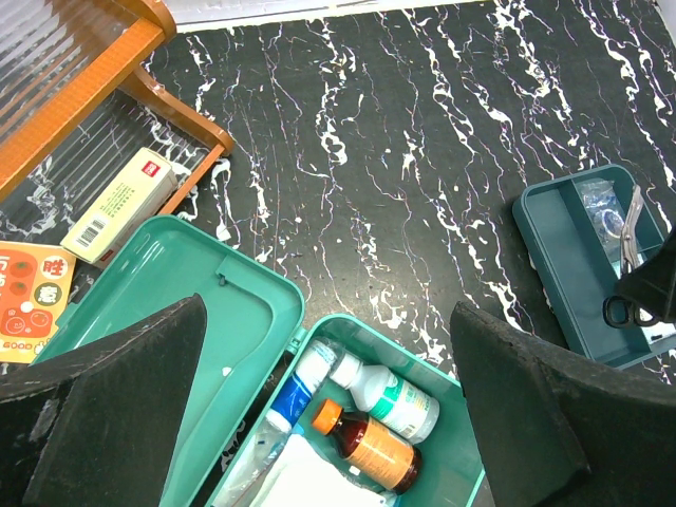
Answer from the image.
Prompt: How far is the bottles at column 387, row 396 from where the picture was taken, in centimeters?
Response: around 36.3 centimeters

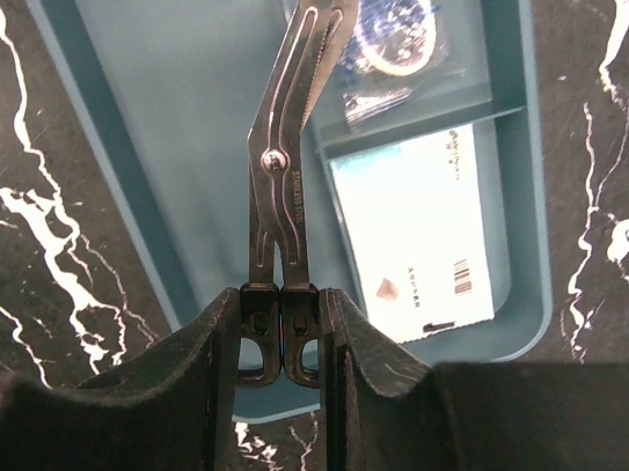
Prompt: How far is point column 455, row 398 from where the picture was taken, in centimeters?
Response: around 3.3 centimeters

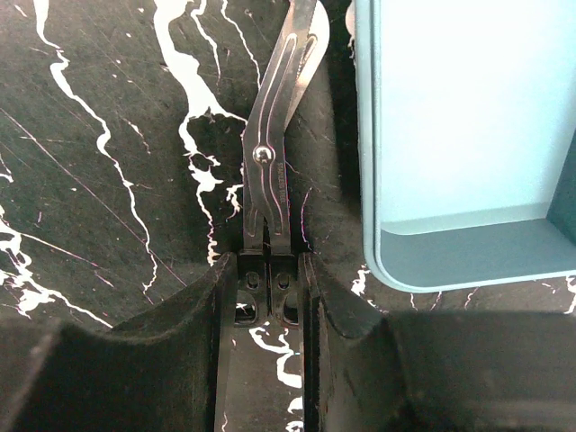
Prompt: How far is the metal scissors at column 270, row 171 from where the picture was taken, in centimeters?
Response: around 12.5 centimeters

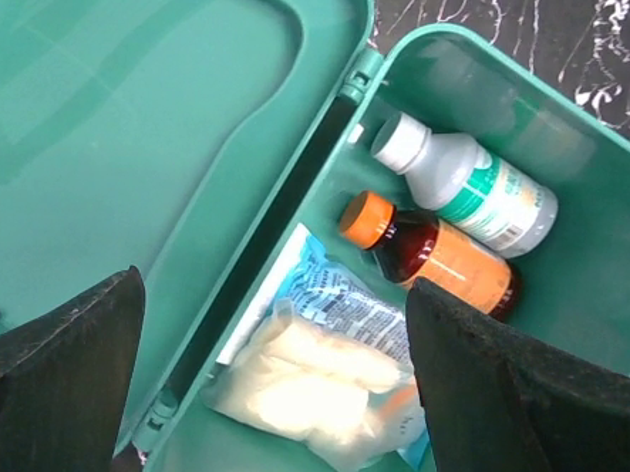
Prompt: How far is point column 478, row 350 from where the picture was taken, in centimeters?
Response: around 9.7 centimeters

